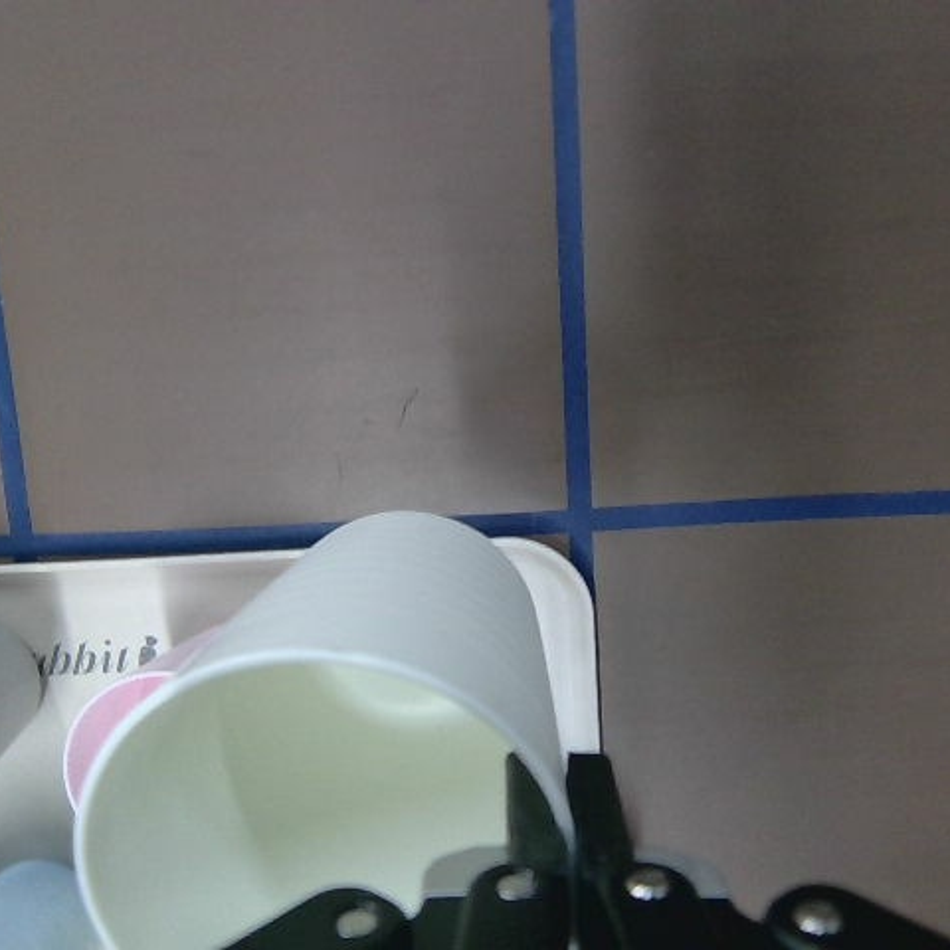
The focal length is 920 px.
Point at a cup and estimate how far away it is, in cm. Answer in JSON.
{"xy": [325, 751], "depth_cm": 20.5}
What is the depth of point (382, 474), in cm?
38.3
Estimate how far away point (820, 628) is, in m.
0.386
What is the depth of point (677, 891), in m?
0.112
